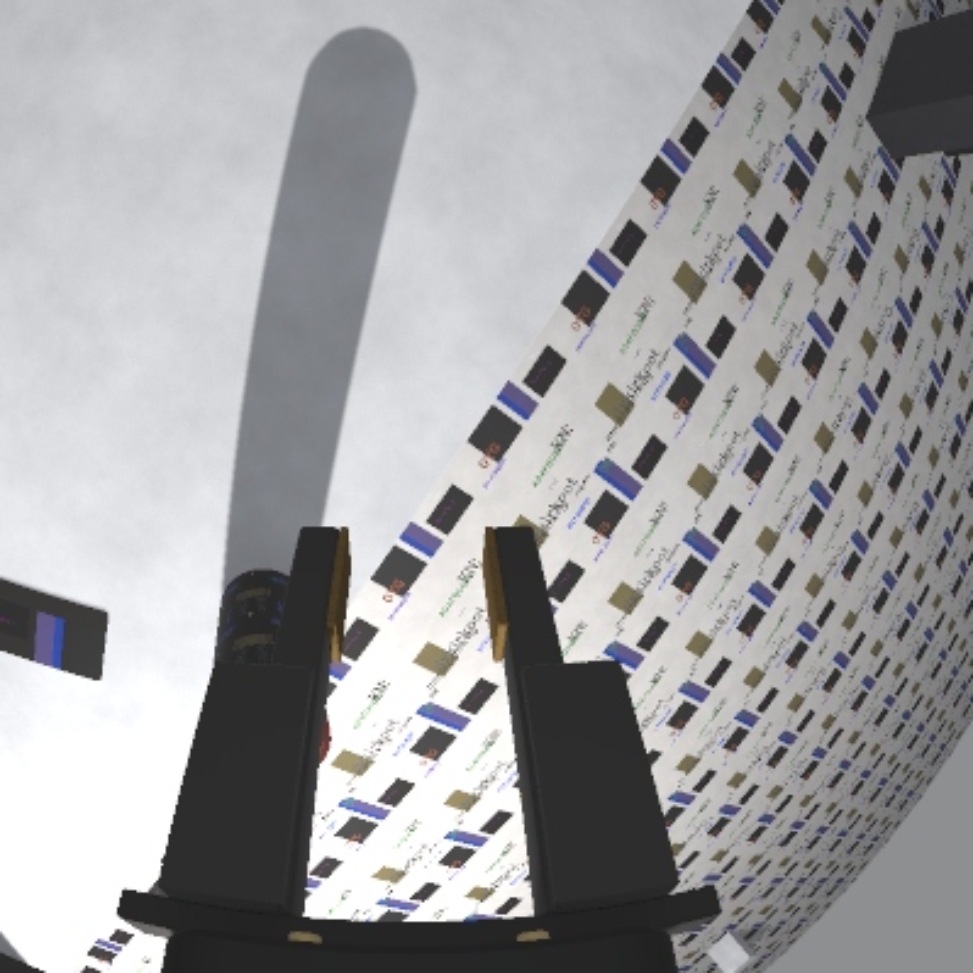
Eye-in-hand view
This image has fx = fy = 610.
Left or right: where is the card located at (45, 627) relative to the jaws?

Left for the card located at (45, 627).

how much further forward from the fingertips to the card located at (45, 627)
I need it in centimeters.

8.5 centimeters in the pointing direction.

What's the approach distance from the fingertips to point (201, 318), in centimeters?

17.5 centimeters forward.

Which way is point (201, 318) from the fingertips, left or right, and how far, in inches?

For point (201, 318): 4.6 inches to the left.

